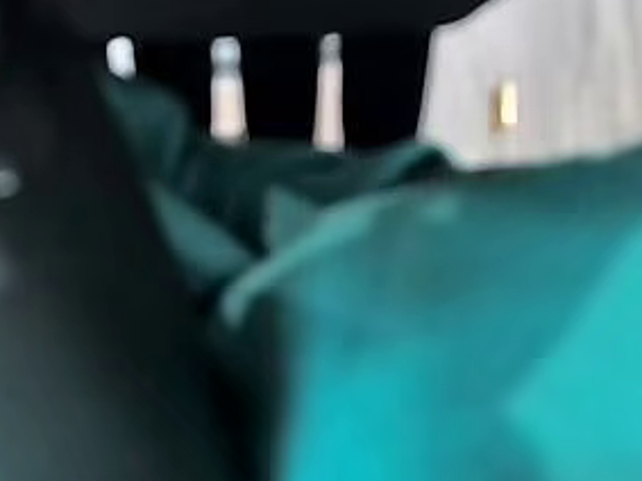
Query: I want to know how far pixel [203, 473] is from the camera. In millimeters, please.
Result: 77 millimeters.
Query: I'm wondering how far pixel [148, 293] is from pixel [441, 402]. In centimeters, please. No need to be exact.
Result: 3 centimeters.
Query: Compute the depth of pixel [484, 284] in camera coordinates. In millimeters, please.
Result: 77 millimeters.
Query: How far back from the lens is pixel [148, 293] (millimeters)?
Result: 67 millimeters.
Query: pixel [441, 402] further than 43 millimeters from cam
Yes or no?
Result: Yes.
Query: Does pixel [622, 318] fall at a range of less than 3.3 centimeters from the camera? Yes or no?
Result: No.
